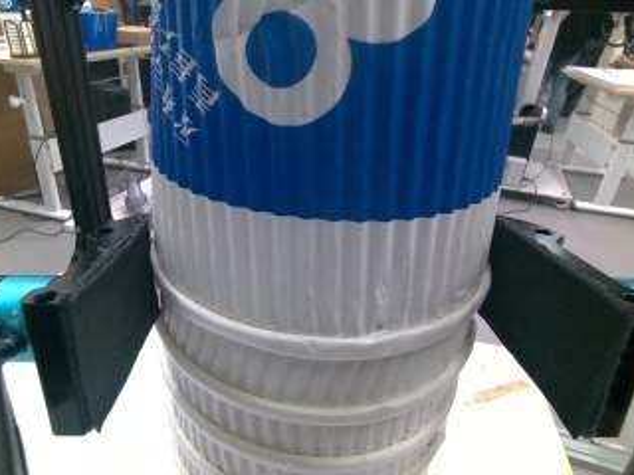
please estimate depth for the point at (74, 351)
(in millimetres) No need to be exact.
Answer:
63
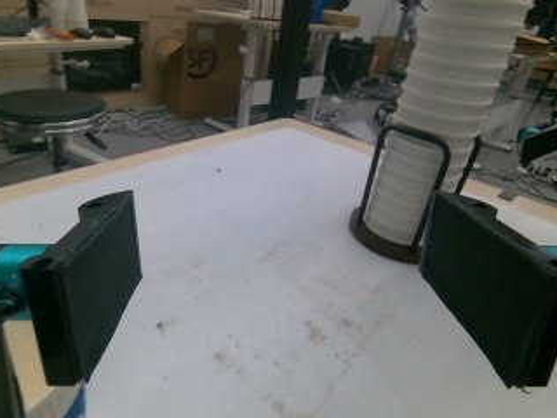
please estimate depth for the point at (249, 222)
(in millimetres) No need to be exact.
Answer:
416
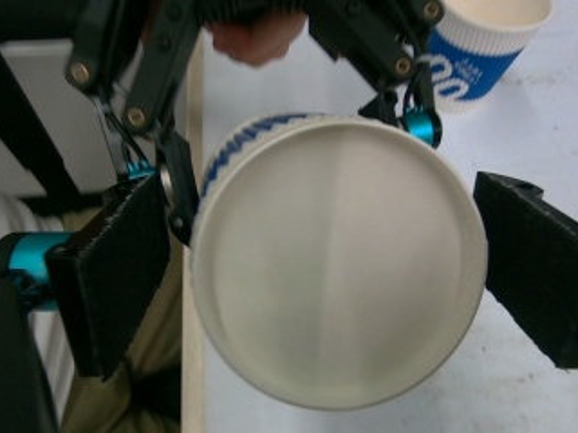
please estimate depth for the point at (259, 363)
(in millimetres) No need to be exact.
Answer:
91
